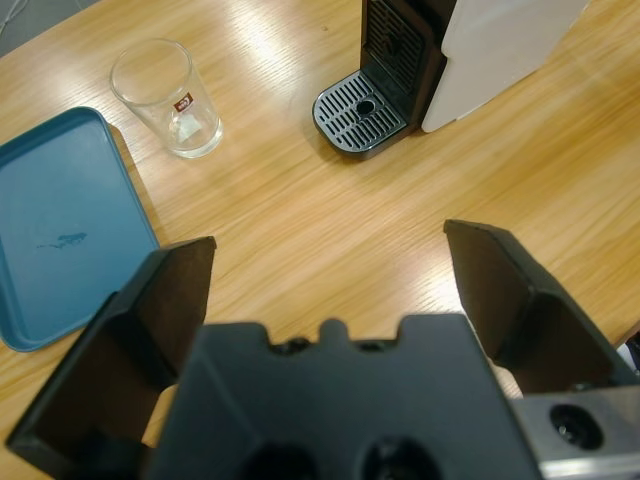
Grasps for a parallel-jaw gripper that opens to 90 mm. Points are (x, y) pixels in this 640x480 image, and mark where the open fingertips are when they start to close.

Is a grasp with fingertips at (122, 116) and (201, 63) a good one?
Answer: Yes

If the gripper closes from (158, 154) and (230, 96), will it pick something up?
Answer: No

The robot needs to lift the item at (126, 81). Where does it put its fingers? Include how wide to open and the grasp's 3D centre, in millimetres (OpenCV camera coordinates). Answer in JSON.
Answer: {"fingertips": [[125, 121], [208, 71]], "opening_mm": 90, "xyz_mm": [-149, -153, 277]}

